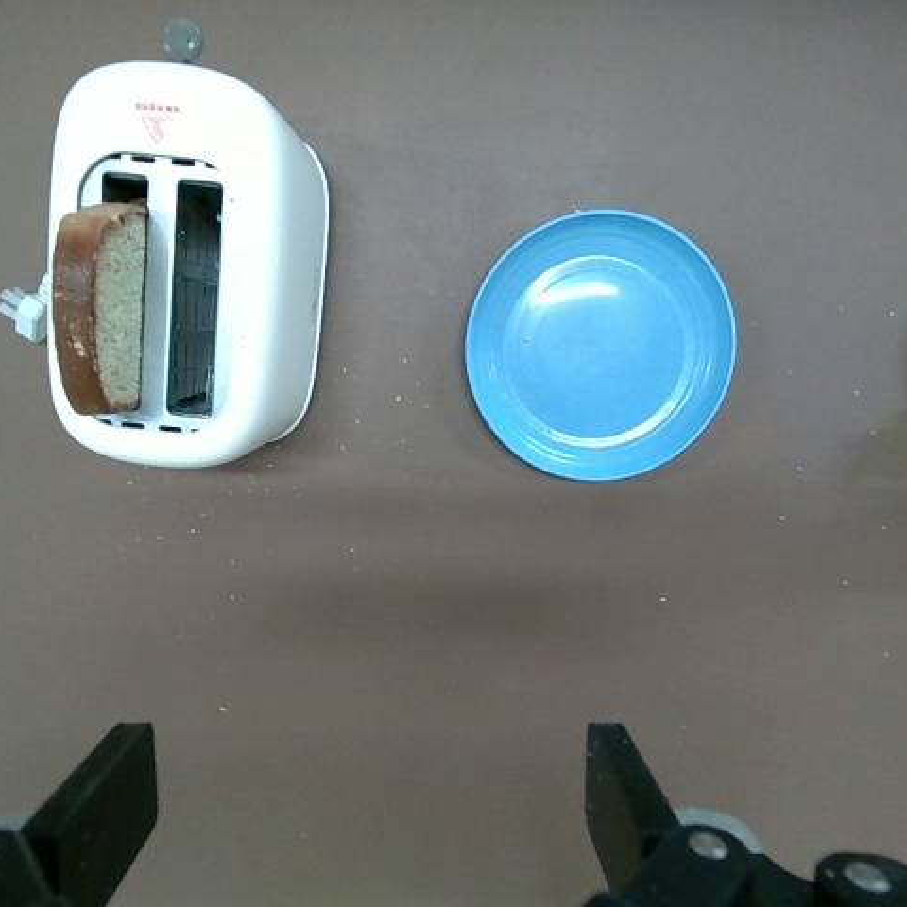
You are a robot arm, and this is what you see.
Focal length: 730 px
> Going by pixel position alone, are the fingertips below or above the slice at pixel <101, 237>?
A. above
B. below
B. below
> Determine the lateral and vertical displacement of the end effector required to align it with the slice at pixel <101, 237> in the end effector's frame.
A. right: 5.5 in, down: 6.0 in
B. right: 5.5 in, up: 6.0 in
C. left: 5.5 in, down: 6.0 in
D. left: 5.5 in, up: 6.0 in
D. left: 5.5 in, up: 6.0 in
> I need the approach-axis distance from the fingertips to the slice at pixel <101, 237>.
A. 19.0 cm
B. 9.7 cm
A. 19.0 cm
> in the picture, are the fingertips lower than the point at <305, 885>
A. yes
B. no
B. no
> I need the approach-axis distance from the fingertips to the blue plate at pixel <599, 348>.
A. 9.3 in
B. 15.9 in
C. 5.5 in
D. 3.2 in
B. 15.9 in
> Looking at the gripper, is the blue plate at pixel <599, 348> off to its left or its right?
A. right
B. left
A. right
